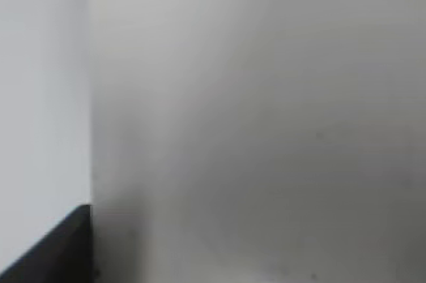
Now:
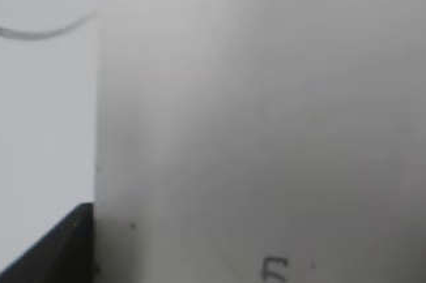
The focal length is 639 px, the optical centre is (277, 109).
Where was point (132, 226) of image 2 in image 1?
moved
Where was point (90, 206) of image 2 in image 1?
on the gripper
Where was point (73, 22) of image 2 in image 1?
out of view
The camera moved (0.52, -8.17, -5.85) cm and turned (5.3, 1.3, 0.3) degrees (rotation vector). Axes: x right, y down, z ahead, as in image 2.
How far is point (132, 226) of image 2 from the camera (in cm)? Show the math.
Same point in image 1: it moved, so can't triangulate
Depth ~ 10.4 cm
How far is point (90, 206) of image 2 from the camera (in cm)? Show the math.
Same point in image 1: it moves with the camera, so can't triangulate
Depth ~ 11.3 cm
